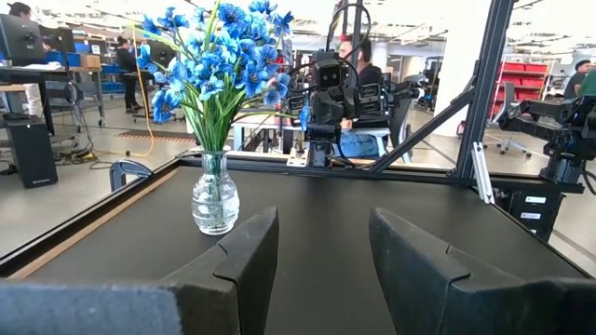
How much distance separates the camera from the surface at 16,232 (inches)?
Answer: 84
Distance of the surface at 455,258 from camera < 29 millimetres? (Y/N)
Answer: N.
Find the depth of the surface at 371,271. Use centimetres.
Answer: 39
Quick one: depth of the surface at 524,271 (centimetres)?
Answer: 40
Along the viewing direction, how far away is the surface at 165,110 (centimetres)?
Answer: 31
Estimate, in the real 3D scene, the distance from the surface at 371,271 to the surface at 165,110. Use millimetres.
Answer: 313
